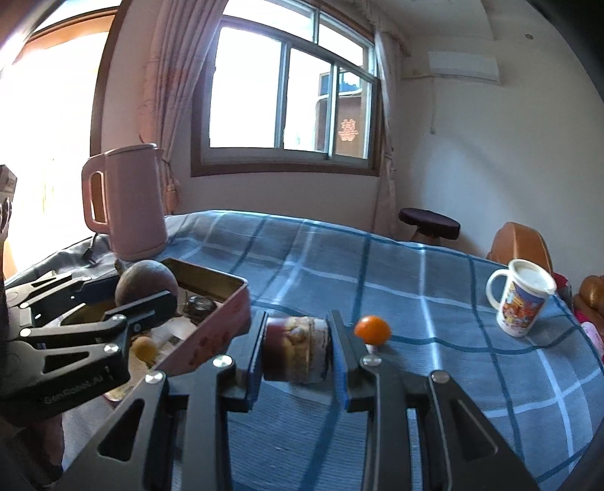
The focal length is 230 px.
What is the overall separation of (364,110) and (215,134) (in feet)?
5.309

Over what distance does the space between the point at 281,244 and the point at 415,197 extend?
2405 millimetres

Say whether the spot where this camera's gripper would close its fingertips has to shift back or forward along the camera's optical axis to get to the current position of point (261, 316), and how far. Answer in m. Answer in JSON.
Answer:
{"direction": "back", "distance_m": 0.018}

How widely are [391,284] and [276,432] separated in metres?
0.283

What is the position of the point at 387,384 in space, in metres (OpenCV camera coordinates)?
(0.031, 0.041, 0.064)

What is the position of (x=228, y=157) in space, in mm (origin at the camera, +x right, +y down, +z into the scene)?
(-396, -598, 1239)

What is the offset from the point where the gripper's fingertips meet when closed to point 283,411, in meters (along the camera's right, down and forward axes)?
(-0.011, 0.091, 0.034)

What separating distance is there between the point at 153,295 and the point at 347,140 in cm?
225.6

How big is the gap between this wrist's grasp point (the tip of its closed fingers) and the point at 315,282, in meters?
0.219

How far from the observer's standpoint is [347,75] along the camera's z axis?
1624mm

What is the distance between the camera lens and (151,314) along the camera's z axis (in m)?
0.116

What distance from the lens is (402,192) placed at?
2384 mm

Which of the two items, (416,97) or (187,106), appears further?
(416,97)

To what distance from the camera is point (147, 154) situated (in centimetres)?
35.0

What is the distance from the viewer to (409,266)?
36.0 cm

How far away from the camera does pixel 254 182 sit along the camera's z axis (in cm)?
136.7

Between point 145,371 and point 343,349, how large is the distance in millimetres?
205

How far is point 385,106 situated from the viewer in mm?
1823

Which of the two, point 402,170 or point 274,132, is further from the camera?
point 402,170

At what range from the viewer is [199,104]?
0.939 m

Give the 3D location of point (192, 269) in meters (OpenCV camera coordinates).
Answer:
(-0.142, 0.015, 0.298)

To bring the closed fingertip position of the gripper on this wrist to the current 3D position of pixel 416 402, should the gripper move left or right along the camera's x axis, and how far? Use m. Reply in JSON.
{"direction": "right", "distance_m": 0.042}

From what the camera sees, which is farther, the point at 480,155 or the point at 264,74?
the point at 480,155

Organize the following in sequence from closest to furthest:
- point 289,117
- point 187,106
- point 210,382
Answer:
point 210,382, point 187,106, point 289,117

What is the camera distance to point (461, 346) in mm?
225

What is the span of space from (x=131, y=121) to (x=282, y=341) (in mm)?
1227

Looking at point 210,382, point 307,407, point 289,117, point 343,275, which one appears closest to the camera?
point 210,382
